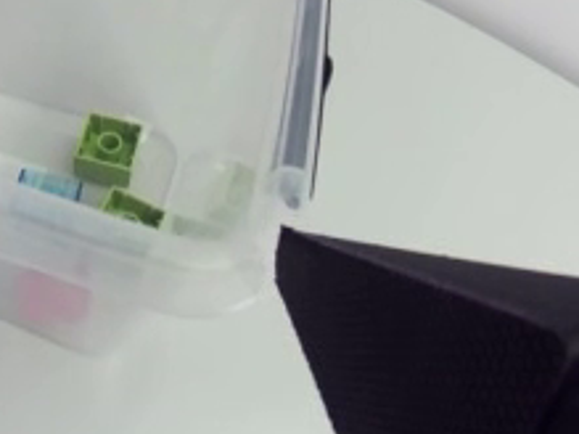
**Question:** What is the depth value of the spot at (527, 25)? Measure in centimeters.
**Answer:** The camera is 51.6 centimeters from the spot at (527, 25).

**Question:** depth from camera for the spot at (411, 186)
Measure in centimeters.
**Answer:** Its depth is about 39.8 centimeters.

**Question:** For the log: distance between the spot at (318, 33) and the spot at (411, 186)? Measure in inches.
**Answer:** Looks like 8.7 inches.

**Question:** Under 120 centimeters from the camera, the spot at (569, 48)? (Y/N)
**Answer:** Y

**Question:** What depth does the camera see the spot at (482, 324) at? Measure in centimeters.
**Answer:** The depth is 6.4 centimeters.

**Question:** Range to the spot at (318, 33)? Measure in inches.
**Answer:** Estimated at 7.6 inches.

